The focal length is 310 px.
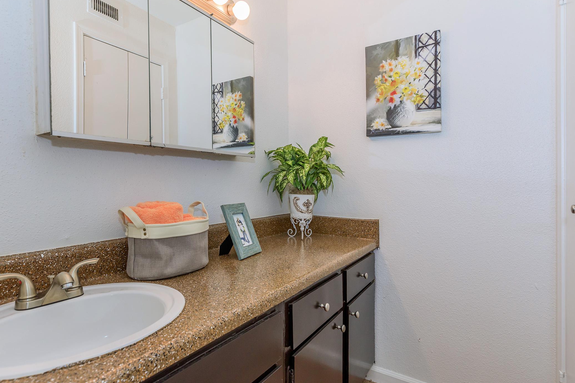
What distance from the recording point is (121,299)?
0.84 meters

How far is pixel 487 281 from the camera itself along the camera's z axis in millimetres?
1456

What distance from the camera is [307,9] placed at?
191 cm

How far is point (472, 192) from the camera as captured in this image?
1.48 m

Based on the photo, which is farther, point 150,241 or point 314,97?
point 314,97

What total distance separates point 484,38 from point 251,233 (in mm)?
1376

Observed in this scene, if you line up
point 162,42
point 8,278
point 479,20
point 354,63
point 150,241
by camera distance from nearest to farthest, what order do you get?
point 8,278 < point 150,241 < point 162,42 < point 479,20 < point 354,63

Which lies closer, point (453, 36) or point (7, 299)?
point (7, 299)

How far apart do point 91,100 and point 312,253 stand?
973 millimetres

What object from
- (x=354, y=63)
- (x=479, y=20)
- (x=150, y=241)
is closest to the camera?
(x=150, y=241)

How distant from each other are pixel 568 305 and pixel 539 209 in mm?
386

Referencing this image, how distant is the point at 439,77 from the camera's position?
151cm

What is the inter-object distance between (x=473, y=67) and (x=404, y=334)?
135 cm

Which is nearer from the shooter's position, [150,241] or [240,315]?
[240,315]

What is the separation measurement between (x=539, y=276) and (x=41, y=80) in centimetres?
193

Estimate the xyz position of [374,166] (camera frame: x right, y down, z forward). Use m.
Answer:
(0.47, -0.14, 1.71)

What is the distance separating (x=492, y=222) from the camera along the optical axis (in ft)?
4.73

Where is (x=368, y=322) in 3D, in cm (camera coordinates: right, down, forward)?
(41, 67, 162)

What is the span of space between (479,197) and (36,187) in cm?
169

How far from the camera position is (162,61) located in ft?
3.71

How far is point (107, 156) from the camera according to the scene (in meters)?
1.02

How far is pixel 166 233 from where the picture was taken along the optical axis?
0.94 m

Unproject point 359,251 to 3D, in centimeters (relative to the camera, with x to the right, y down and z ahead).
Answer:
(32, 27, 144)
